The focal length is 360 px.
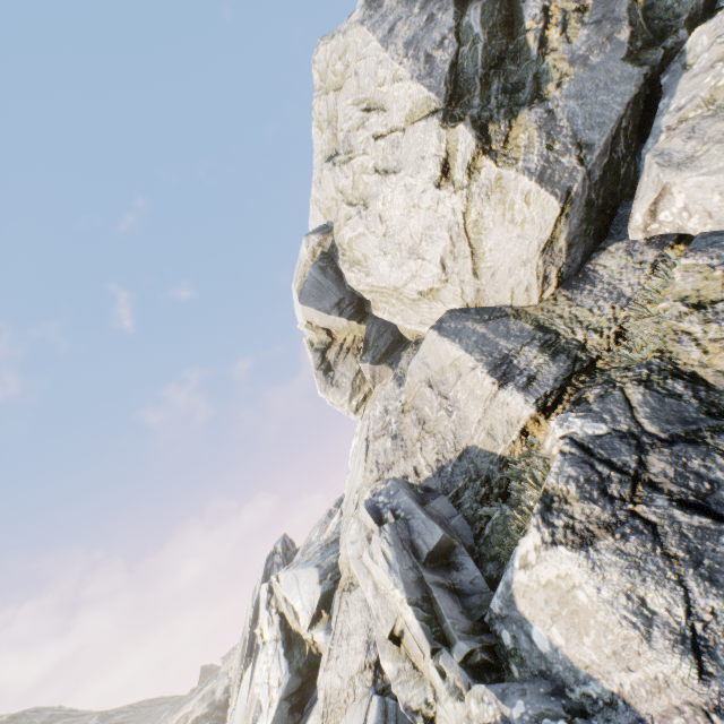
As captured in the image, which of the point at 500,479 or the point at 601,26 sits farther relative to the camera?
the point at 601,26

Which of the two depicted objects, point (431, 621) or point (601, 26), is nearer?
point (431, 621)

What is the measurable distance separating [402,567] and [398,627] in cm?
91

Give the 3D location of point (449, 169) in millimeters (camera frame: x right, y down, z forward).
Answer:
(2305, -5070, 9516)

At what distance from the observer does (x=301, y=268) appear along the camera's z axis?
18.7 metres

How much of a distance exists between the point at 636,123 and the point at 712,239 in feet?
11.0

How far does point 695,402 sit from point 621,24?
8482mm

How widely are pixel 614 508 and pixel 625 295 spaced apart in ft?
14.0

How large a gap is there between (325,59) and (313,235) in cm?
678

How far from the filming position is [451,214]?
9711 mm

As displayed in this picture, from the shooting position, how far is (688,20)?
7891 mm

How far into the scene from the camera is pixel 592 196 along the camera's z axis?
7.69 metres

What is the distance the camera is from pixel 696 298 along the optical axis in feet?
19.6

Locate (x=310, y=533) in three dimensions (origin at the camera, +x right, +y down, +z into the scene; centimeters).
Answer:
(-258, 858, 1812)

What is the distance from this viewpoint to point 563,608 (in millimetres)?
4664

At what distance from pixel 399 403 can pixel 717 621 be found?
9.26 metres

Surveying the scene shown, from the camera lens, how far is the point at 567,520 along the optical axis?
5.05 meters

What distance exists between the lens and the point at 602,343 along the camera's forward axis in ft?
23.1

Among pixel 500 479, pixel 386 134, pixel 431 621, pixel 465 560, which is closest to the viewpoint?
pixel 431 621

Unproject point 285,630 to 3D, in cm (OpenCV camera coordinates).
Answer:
(-239, 840, 1132)

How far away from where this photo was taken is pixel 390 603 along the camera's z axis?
642 centimetres

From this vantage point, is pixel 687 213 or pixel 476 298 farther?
pixel 476 298

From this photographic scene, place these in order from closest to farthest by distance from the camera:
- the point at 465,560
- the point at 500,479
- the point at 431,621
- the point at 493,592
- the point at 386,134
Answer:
the point at 431,621
the point at 493,592
the point at 465,560
the point at 500,479
the point at 386,134
